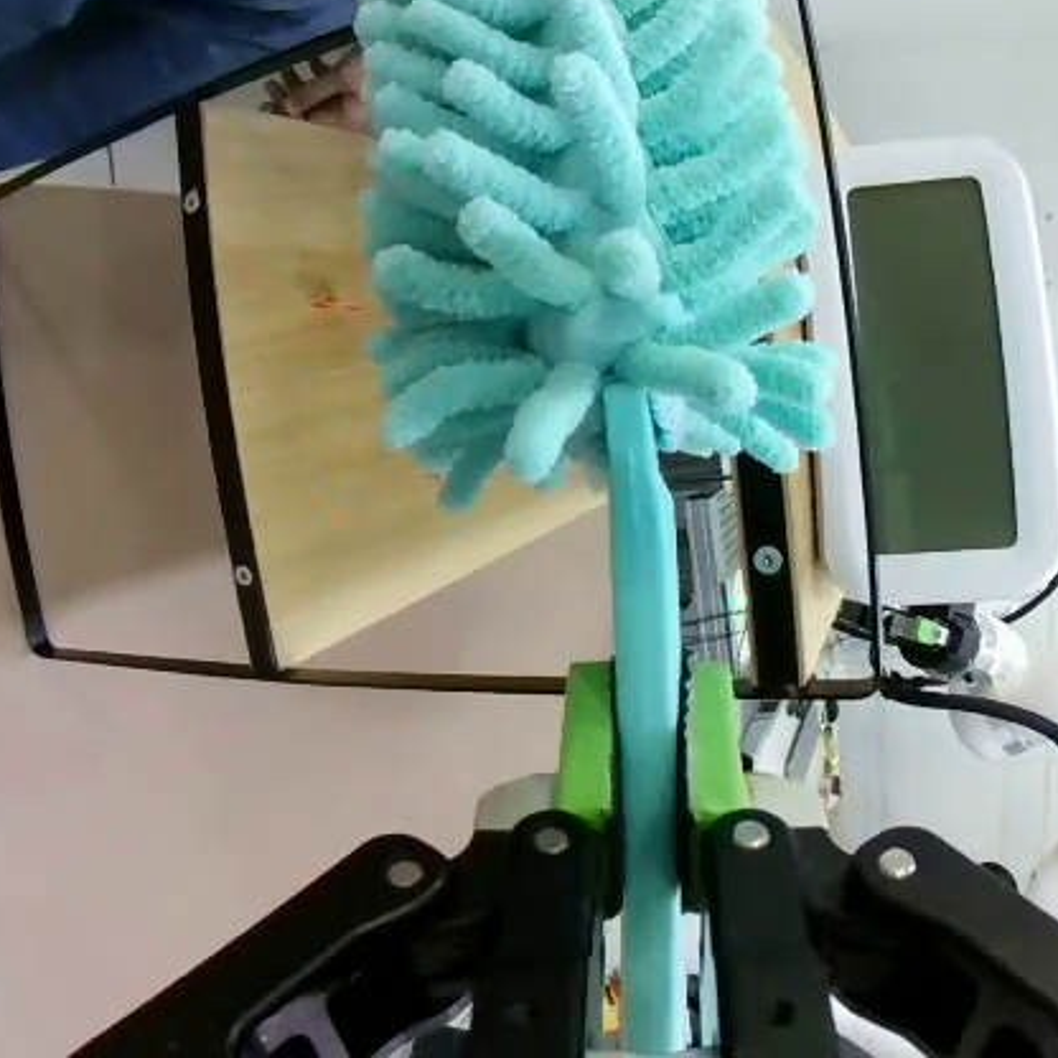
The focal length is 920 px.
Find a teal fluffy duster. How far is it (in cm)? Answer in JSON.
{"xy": [586, 212], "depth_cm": 12.7}
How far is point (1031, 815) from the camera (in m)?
3.344
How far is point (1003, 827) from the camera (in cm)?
340.1
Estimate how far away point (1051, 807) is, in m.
3.301
